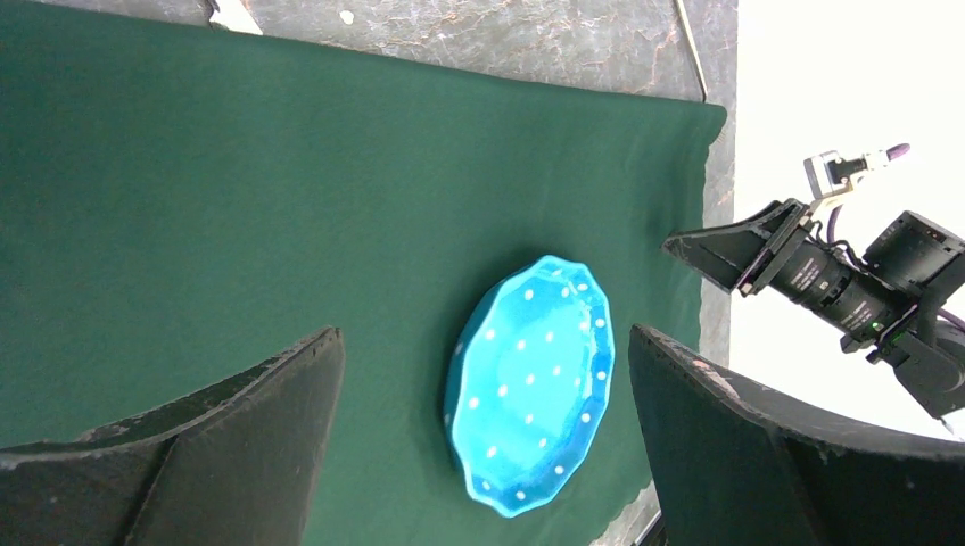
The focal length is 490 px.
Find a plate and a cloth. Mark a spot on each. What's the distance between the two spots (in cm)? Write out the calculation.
Plate: pixel (530, 369), depth ≈ 38.1 cm
Cloth: pixel (266, 188), depth ≈ 22.5 cm
Gap in the image plane ≈ 17.5 cm
Depth gap = 38.1 − 22.5 = 15.6 cm
Straight-line distance = √(gap in the image plane² + depth gap²) = √(17.5² + 15.6²) = 23.4 cm
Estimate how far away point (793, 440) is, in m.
0.068
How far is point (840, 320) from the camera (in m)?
0.458
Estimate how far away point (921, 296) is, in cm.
42.1
